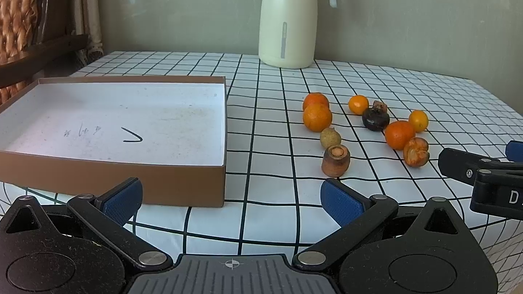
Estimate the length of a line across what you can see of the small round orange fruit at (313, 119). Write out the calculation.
Physical size: about 3.8 cm
Edges: (304, 125), (329, 109)
Apparent size = sqrt((329 - 304)^2 + (125 - 109)^2) = 30 px
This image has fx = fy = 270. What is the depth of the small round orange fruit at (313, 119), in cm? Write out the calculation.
Distance from the camera = focal length * physical size / apparent size = 270 * 3.8 / 30 = 34.2 cm
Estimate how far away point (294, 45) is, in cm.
56.3
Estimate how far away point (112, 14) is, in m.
0.71
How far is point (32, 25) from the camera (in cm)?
53.6
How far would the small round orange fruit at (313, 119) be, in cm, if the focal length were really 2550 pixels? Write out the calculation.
Distance from the camera = focal length * physical size / apparent size = 2550 * 3.8 / 30 = 323.0 cm
